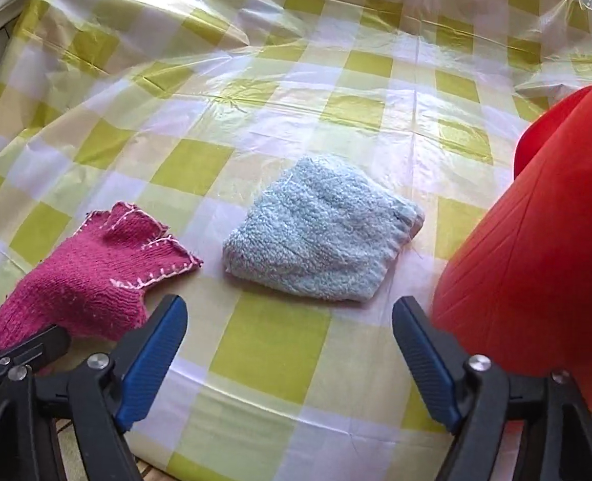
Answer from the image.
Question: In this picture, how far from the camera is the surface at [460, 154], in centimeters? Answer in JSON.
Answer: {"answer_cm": 24.6}

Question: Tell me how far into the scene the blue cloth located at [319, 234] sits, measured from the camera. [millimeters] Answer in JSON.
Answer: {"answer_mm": 176}

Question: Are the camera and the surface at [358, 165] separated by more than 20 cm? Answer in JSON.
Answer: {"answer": true}

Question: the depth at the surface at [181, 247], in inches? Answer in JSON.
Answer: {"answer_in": 7.6}

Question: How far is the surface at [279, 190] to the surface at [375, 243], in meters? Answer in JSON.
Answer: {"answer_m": 0.065}

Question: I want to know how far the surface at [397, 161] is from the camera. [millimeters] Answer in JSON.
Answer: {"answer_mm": 241}

